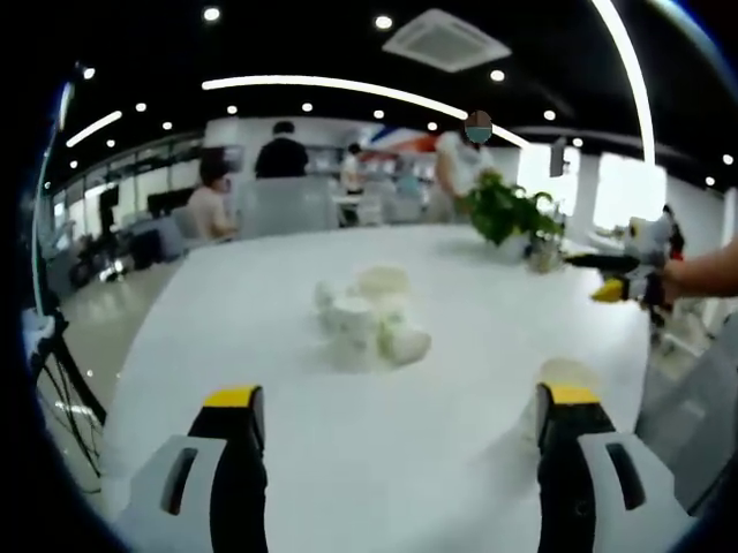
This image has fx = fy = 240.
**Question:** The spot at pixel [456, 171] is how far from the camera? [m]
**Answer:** 1.470 m.

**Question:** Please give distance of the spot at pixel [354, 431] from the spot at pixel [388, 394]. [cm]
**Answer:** 6.5 cm.

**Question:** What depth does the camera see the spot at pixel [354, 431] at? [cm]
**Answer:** 21.5 cm.

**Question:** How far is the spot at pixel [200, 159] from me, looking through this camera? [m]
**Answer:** 1.780 m.

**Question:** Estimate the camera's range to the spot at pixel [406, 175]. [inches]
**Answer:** 194.5 in.

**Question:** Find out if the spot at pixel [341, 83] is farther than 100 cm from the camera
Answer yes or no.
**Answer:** Yes.

